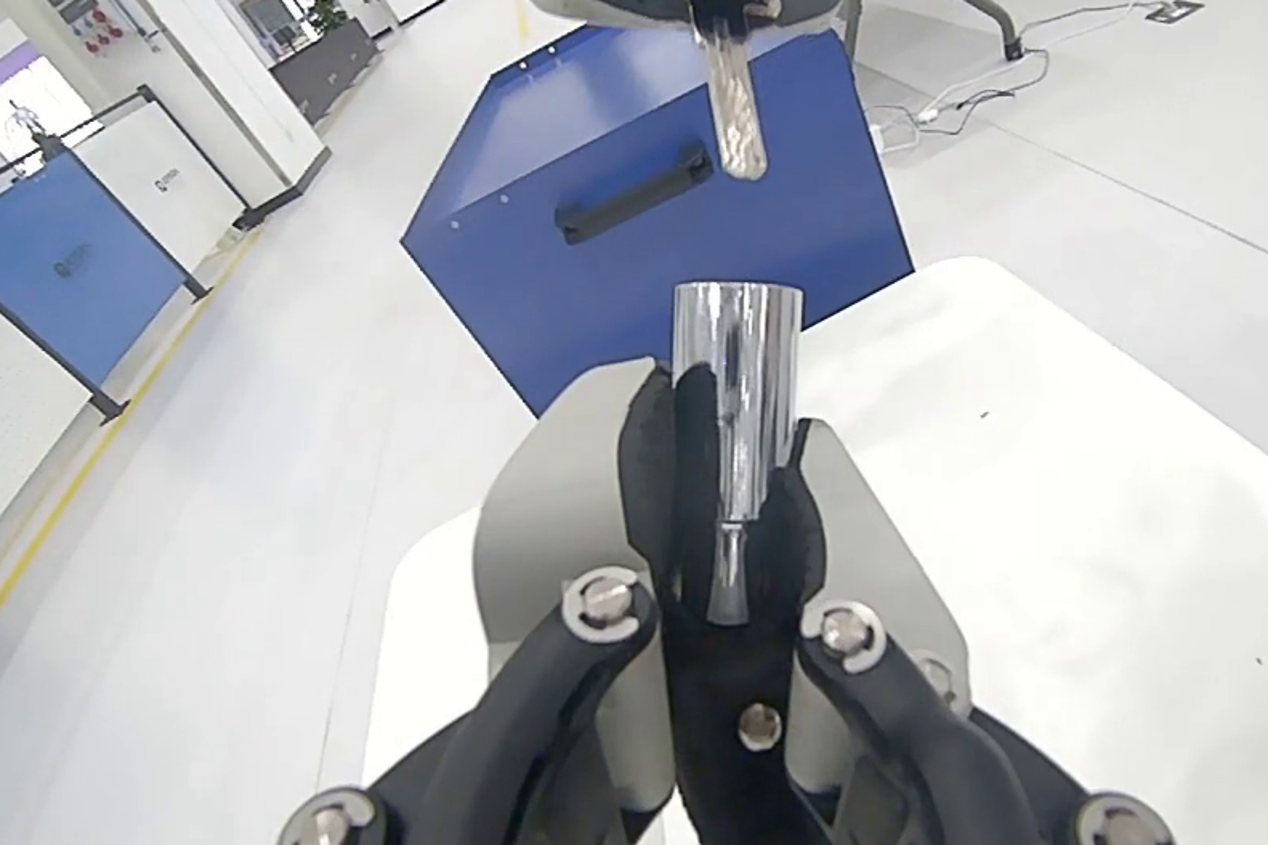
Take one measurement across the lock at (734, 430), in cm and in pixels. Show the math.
Real size ≈ 4.9 cm
Edges: (728, 622), (739, 281)
Apparent size = sqrt((739 - 728)^2 + (622 - 281)^2) = 341 px
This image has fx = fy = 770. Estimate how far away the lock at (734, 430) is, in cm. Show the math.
Distance from the camera = focal length * real size / apparent size = 770 * 4.9 / 341 = 11.1 cm
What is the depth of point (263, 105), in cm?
553.5
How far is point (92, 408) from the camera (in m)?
3.740
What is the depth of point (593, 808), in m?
0.083
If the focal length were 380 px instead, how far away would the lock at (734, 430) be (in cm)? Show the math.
Distance from the camera = focal length * real size / apparent size = 380 * 4.9 / 341 = 5.5 cm
